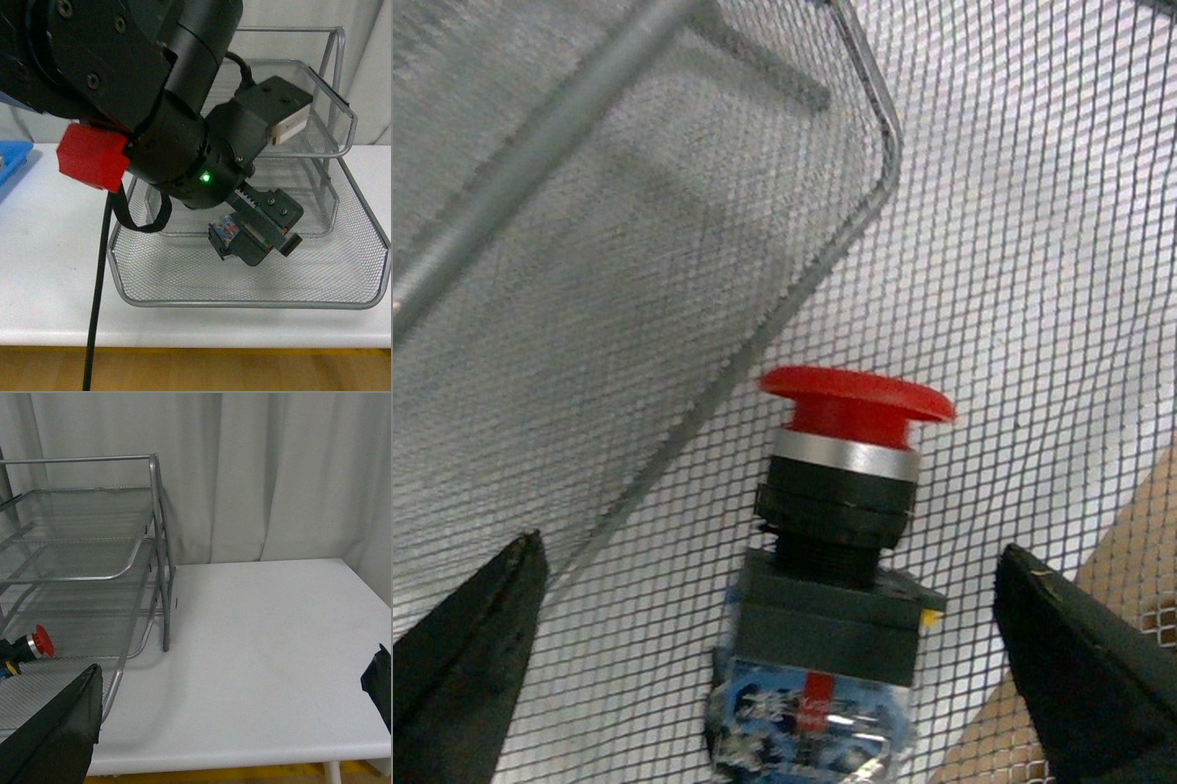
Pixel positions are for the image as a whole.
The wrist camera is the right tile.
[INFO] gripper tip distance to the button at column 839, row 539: 21 mm
